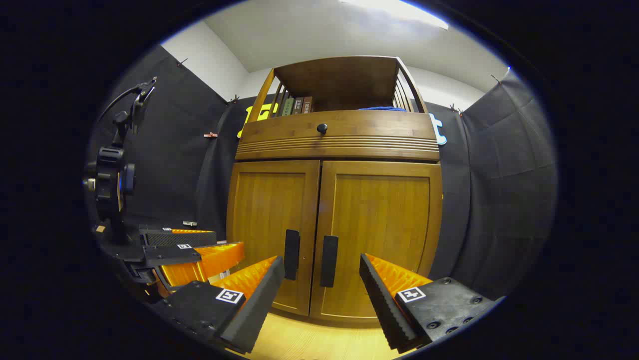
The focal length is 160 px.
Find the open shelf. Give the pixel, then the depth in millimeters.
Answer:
(339, 82), 659 millimeters

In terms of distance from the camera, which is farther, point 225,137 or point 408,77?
point 225,137

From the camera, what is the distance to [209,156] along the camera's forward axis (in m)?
0.87

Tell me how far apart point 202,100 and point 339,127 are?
1.08m

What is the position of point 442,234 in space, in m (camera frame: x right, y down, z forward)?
(0.779, 0.367, 0.765)

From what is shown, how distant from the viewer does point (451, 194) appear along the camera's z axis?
789 millimetres

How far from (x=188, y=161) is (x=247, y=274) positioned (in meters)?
1.01

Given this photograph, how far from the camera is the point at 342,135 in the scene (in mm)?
366

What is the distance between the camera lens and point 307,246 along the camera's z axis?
33.6 cm

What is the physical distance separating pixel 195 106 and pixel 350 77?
0.99 metres

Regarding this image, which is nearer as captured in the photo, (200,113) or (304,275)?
(304,275)

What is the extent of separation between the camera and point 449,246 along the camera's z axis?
0.74 meters

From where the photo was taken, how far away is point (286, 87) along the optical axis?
2.360ft

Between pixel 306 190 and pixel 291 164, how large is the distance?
0.08 m

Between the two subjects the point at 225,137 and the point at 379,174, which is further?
the point at 225,137

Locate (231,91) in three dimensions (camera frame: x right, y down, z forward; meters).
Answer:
(-1.106, -1.306, 1.450)

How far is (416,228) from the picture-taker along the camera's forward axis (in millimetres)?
280

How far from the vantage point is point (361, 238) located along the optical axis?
0.31 metres
